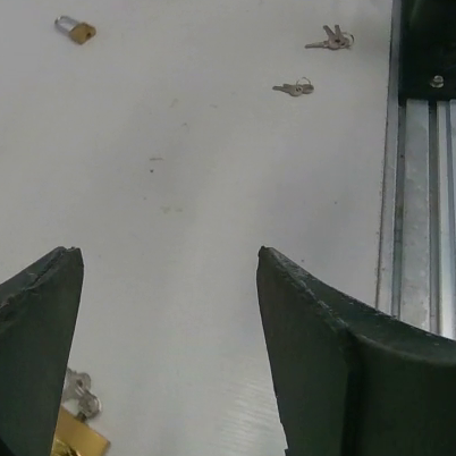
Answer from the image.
Question: To pan the camera from the metal rail at pixel x=439, y=258 toward the padlock at pixel x=77, y=447, which way should it not turn, right or left?
Answer: right

Question: If the image gets a direction arrow showing which way the gripper must move to reach the padlock at pixel x=77, y=447, does it point right or left?
Answer: left

